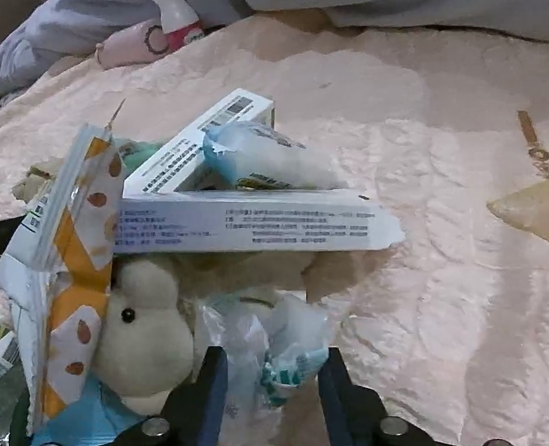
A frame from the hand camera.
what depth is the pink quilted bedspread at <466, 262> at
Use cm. Maybe 13.8cm.
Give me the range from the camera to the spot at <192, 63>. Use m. Looks like 0.355m.
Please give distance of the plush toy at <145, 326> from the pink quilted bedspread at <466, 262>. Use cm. roughly 13.0cm
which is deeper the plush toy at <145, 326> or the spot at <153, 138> Probably the spot at <153, 138>.
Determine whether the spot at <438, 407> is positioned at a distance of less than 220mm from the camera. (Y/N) Y
